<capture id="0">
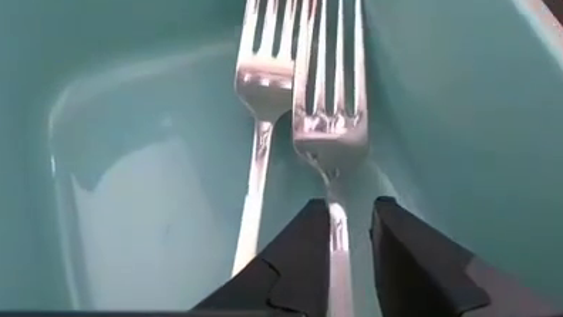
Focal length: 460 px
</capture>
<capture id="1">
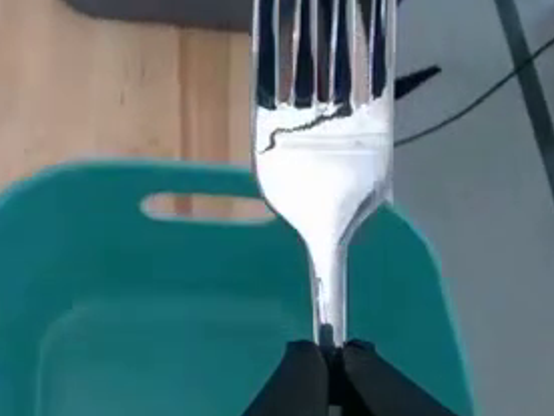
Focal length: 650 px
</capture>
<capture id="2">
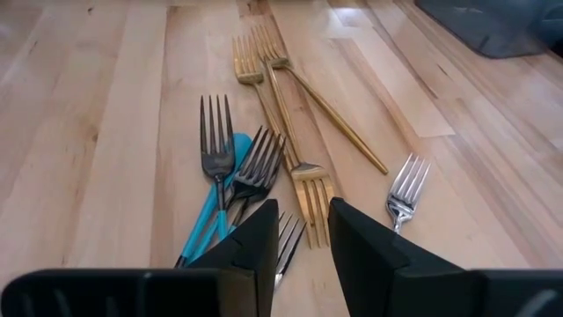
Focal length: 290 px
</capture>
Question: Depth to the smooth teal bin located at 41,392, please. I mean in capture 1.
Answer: around 22.7 cm

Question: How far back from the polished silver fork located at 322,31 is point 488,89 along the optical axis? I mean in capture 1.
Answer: around 154.7 cm

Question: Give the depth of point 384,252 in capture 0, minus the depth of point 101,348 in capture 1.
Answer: -15.0 cm

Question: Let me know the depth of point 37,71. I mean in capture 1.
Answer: around 30.1 cm

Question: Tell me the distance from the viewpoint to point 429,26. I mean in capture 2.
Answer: around 41.1 cm

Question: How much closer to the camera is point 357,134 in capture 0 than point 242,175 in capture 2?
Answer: 7.6 cm

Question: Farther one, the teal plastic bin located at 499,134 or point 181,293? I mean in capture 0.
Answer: point 181,293

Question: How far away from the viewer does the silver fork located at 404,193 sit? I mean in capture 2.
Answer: around 22.2 cm

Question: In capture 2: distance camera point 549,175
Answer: around 25.1 cm

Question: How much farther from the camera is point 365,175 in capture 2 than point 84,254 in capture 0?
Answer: 7.5 cm

